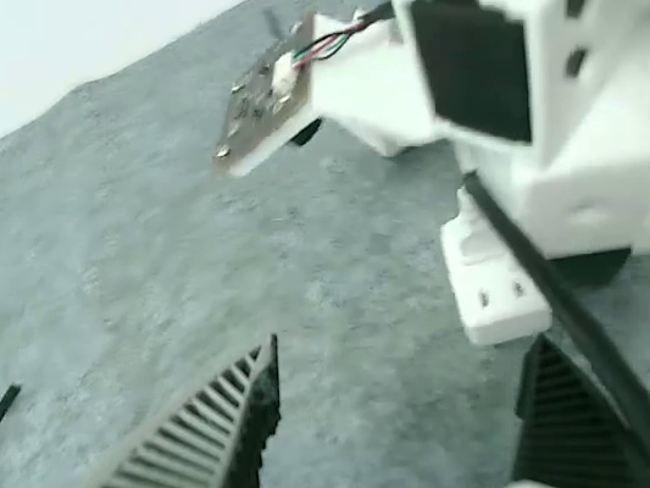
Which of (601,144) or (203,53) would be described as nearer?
(601,144)

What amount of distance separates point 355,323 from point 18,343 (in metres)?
0.188

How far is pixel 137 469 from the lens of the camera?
0.084 meters

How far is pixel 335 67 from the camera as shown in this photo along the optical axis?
14.2 centimetres

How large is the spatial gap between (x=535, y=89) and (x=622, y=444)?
6.5 cm

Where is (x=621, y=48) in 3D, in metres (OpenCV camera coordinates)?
(0.062, -0.041, 0.114)

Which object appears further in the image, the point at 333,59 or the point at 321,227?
the point at 321,227

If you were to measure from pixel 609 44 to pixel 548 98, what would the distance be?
0.72 inches

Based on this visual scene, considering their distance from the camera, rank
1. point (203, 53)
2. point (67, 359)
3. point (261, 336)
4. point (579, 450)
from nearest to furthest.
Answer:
point (579, 450) < point (261, 336) < point (67, 359) < point (203, 53)

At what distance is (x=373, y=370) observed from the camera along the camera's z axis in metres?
0.213

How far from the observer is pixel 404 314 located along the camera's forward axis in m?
0.222

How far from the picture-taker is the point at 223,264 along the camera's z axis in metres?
0.274

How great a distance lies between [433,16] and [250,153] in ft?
0.194

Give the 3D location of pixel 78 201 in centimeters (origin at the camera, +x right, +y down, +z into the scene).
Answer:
(-15.3, -2.6, 34.8)

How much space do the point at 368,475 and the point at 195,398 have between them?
0.114 metres

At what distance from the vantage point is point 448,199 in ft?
0.806

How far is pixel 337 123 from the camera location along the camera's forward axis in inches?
11.87

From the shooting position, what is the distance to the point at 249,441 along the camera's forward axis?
9.6cm

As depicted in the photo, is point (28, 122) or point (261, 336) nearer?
point (261, 336)

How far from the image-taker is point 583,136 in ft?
0.388

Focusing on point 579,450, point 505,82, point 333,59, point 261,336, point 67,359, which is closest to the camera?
point 579,450

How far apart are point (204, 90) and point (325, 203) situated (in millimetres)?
148

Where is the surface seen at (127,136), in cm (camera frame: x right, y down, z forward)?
(-13.1, -7.1, 36.9)
